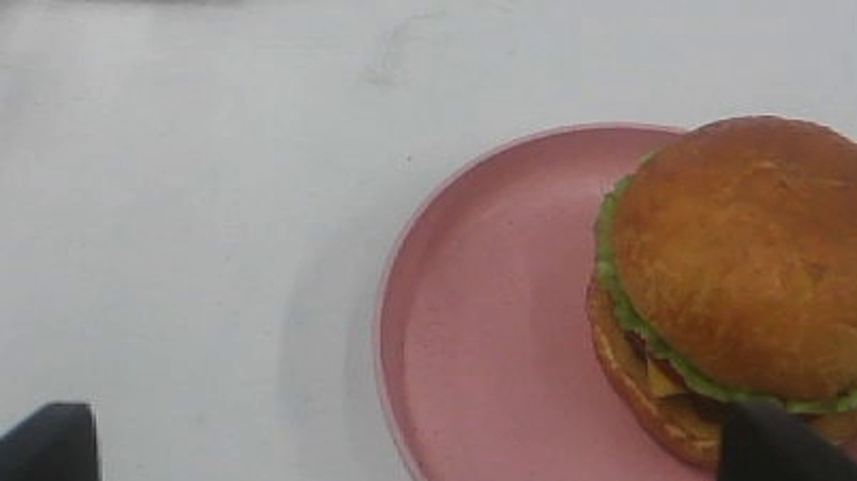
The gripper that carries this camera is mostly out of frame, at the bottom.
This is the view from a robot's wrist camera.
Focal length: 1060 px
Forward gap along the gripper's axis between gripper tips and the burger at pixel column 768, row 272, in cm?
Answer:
19.3 cm
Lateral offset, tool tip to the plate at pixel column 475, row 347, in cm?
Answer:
right: 3.0 cm
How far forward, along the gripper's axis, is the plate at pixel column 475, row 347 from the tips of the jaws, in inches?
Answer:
10.2 in
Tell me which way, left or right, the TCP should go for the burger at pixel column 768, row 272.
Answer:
right
